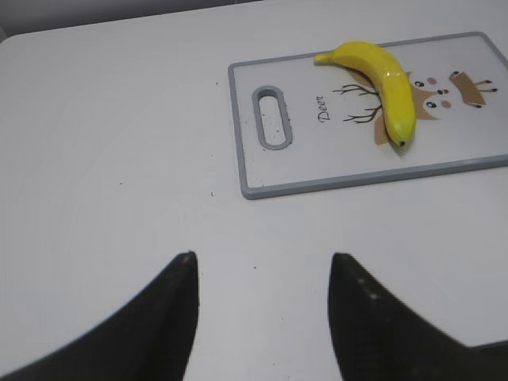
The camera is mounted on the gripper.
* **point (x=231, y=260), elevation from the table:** 0 millimeters
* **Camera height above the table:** 353 millimeters
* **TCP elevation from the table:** 237 millimeters
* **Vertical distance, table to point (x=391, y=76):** 39 millimeters
